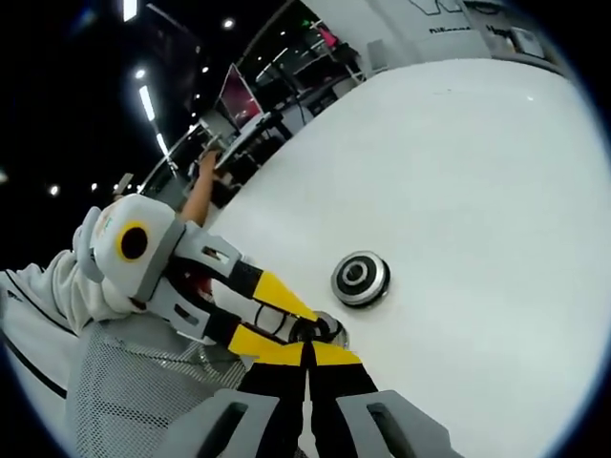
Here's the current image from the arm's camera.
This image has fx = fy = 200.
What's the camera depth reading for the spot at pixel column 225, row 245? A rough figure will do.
About 15 cm.

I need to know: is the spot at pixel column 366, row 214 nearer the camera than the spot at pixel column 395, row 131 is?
Yes.

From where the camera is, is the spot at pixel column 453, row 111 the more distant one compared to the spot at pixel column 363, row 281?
Yes.

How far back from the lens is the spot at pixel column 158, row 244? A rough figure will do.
About 12 cm.

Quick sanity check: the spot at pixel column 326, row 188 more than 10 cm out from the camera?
Yes.

